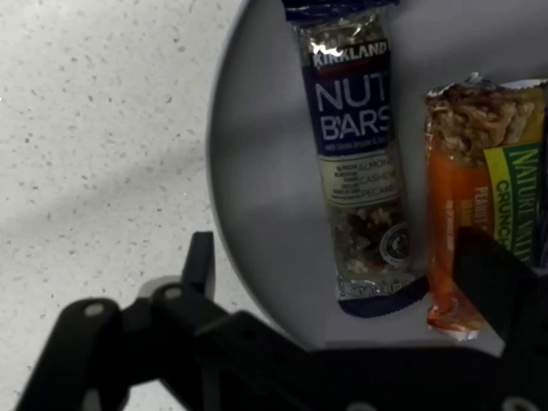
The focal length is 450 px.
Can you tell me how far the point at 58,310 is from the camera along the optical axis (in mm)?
240

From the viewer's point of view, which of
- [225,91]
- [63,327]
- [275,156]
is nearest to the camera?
[63,327]

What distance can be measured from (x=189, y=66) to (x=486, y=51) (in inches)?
5.19

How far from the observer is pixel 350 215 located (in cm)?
20.5

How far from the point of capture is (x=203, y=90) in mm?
204

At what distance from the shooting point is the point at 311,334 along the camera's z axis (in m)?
0.24

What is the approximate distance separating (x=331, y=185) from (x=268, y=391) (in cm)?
13.3

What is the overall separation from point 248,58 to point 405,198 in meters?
0.10

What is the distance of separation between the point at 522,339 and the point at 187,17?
0.567 ft

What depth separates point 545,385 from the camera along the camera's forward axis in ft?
0.25

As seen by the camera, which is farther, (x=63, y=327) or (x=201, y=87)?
(x=201, y=87)

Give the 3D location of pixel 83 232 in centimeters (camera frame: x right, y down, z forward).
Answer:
(-9.8, 1.4, 22.5)

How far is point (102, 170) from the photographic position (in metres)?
0.21

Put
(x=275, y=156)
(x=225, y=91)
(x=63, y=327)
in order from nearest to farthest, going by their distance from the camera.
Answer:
1. (x=63, y=327)
2. (x=225, y=91)
3. (x=275, y=156)

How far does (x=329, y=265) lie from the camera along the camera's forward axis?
23.0 centimetres

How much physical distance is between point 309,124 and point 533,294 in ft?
0.41

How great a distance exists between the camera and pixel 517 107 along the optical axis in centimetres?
17.8

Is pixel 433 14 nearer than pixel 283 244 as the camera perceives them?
Yes

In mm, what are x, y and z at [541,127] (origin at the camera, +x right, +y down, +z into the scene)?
(106, -31, 182)

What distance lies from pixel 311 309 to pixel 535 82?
143mm

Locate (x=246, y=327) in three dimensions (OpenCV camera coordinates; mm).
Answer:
(-6, 25, 93)

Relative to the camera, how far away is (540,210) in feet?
0.70
